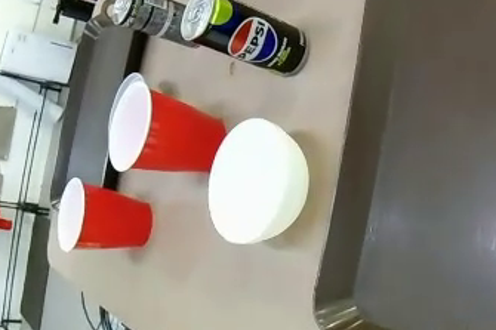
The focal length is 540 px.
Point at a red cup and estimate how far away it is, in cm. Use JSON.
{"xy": [160, 133], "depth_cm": 53.0}
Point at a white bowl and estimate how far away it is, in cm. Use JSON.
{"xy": [259, 182], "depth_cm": 45.1}
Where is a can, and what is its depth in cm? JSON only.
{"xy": [219, 22], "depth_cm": 43.5}
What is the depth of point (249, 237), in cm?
45.3
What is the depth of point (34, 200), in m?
4.04
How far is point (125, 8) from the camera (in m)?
0.60
